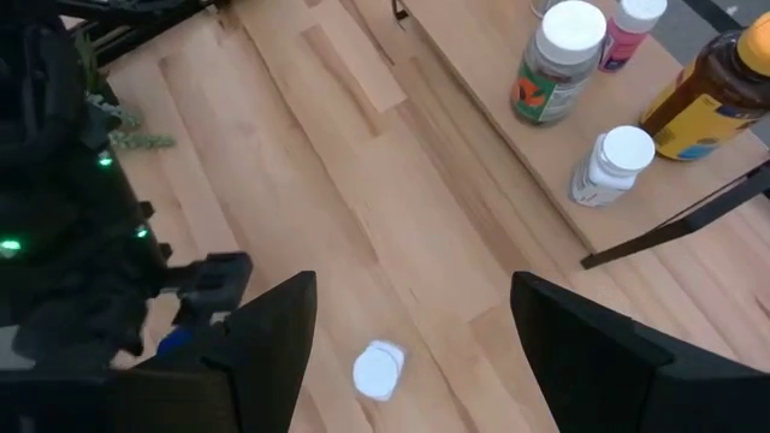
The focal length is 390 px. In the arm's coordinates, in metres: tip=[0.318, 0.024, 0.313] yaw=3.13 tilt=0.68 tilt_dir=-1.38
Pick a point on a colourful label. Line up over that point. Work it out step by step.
Colourful label: pixel (710, 122)
Spot straight below the gripper: (442, 327)
Error right in the picture ~ 0.227 m
Error up in the picture ~ 0.156 m
Picture right, in the arm's axes = (cos(yaw), sin(yaw)) = (cos(3.13), sin(3.13)) = (-1.000, 0.012)
Picture up, in the arm's axes = (-sin(yaw), cos(yaw)) = (-0.012, -1.000)
Move = error right * picture right + error up * picture up = 0.227 * (-1.000, 0.012) + 0.156 * (-0.012, -1.000) = (-0.229, -0.153) m
Goal = tip + move = (0.318, 0.024) + (-0.229, -0.153) = (0.089, -0.129) m
Distance to move = sqrt((-0.229)**2 + (-0.153)**2) = 0.275 m
Lined up to begin with (within 0.02 m)? 0.275 >= 0.02, so no
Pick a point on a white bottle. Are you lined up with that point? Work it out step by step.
White bottle: pixel (621, 155)
Spot straight below the gripper: (442, 327)
Error right in the picture ~ 0.152 m
Error up in the picture ~ 0.127 m
Picture right, in the arm's axes = (cos(yaw), sin(yaw)) = (cos(3.13), sin(3.13)) = (-1.000, 0.012)
Picture up, in the arm's axes = (-sin(yaw), cos(yaw)) = (-0.012, -1.000)
Move = error right * picture right + error up * picture up = 0.152 * (-1.000, 0.012) + 0.127 * (-0.012, -1.000) = (-0.154, -0.125) m
Goal = tip + move = (0.318, 0.024) + (-0.154, -0.125) = (0.164, -0.101) m
Distance to move = sqrt((-0.154)**2 + (-0.125)**2) = 0.198 m
Lined up (within 0.02 m)? 0.198 >= 0.02, so no
